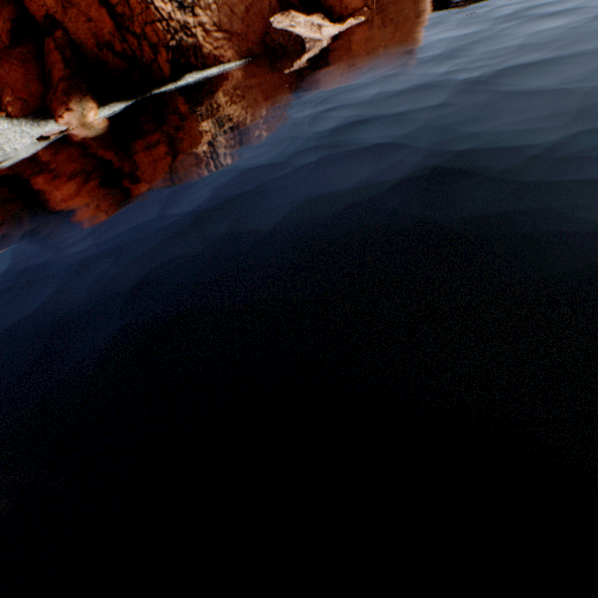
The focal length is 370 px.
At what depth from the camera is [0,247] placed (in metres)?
16.3

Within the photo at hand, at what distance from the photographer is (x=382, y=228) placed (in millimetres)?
11354

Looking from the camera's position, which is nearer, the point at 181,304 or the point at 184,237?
the point at 181,304

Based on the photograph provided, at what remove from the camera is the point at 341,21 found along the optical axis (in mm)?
43551

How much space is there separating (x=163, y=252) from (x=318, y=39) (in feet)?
113

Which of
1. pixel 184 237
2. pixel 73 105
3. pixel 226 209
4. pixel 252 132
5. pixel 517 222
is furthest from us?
pixel 73 105

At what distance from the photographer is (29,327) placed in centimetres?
1109

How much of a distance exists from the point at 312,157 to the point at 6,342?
13454 millimetres

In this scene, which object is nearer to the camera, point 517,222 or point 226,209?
point 517,222

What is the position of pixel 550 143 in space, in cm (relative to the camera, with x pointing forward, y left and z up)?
(1305, -821, 511)

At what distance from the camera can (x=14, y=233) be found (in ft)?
56.7

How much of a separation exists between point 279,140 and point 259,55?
1063 inches

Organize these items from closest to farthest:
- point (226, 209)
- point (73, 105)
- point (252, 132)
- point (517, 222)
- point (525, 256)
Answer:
point (525, 256), point (517, 222), point (226, 209), point (252, 132), point (73, 105)

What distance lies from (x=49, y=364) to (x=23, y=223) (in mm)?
12534

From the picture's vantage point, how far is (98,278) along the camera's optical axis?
12482 mm

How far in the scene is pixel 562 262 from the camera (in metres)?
8.89

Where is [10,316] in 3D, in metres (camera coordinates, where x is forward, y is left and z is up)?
(11.75, 9.76, -0.59)

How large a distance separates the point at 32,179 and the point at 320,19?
33.2 meters

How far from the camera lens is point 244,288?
413 inches

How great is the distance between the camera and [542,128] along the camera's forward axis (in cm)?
1398

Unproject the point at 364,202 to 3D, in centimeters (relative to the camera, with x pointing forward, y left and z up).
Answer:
(1267, -211, 322)

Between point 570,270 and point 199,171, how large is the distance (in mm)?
15600

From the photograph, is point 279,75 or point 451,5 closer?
point 279,75
